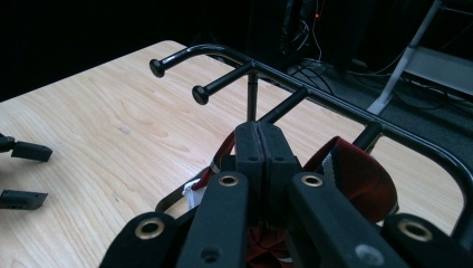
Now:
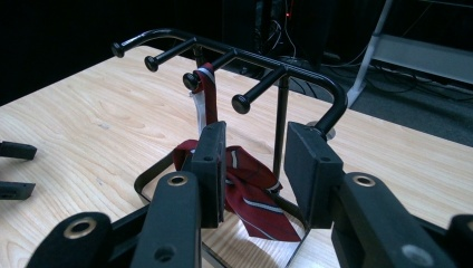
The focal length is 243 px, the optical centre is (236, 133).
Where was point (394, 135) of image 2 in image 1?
[448, 178]
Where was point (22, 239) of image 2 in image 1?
[29, 259]
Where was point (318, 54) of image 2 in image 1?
[346, 61]
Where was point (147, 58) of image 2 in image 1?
[196, 88]
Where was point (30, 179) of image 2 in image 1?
[43, 185]
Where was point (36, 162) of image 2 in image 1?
[50, 165]
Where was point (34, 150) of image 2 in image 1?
[49, 152]
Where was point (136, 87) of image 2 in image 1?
[160, 88]
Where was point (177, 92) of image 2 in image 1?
hidden
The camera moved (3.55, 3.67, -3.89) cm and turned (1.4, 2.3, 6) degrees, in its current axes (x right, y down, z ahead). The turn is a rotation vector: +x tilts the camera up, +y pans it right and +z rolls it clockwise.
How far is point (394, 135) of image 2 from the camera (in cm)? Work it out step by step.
In image 1: (448, 178)
Lens distortion: small
With the camera's turn undone = (448, 178) rotated by (-1.4, -2.3, -6) degrees = (436, 161)
Disparity in x = 436 − 394 = 42 px
Pixels from centre = 436 − 236 = 200 px
Depth = (focal length × move right − pixels from centre × move ahead) / disparity = (243 × 3.55 − 200 × (-3.89)) / 42 = (862.65 − (-778)) / 42 = 1640.65 / 42 = 39.1 cm
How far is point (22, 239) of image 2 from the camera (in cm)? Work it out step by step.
In image 1: (29, 259)
Lens distortion: small
With the camera's turn undone = (29, 259) rotated by (-1.4, -2.3, -6) degrees = (24, 294)
Disparity in y = 294 − 239 = 55 px
Pixels from centre = 294 − 133 = 161 px
Depth = (focal length × move down − pixels from centre × move ahead) / disparity = (243 × 3.67 − 161 × (-3.89)) / 55 = (891.81 − (-626.29)) / 55 = 1518.1 / 55 = 27.6 cm
